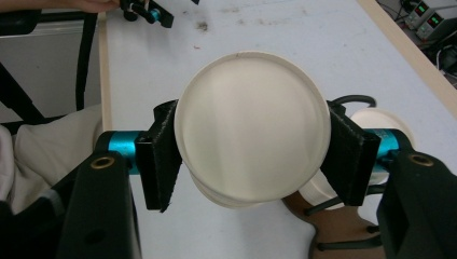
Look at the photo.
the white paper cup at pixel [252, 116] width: 5.9 cm
